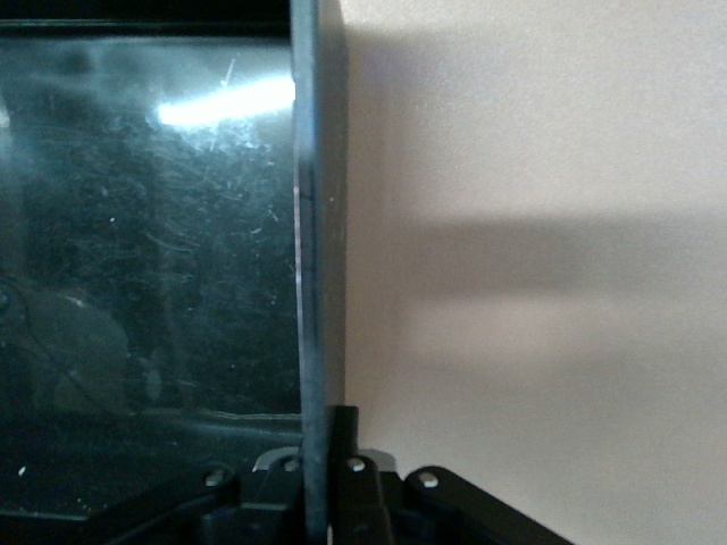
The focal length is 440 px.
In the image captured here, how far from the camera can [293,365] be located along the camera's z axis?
7.42 inches

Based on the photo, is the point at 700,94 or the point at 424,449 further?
the point at 424,449

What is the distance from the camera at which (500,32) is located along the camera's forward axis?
0.482 ft

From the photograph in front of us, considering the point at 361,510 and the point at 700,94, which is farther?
the point at 700,94

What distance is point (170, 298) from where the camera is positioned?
0.19 meters

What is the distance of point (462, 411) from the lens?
179mm

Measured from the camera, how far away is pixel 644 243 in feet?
0.51

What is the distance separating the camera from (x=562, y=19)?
143 mm

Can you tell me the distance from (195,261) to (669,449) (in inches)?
7.99

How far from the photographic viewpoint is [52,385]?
201 millimetres

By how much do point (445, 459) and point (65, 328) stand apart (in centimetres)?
17.8

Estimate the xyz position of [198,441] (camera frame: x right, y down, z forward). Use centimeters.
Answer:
(-7.7, 7.6, 20.0)

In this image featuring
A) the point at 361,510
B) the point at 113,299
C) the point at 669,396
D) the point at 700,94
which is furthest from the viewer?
the point at 113,299

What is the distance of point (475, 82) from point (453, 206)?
4.3cm

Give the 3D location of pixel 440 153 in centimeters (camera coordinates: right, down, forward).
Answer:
(2.7, -4.4, 15.9)

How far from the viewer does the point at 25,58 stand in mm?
170

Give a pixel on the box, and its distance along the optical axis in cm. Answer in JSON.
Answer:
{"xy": [318, 228], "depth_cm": 8.7}

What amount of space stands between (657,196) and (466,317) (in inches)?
3.08
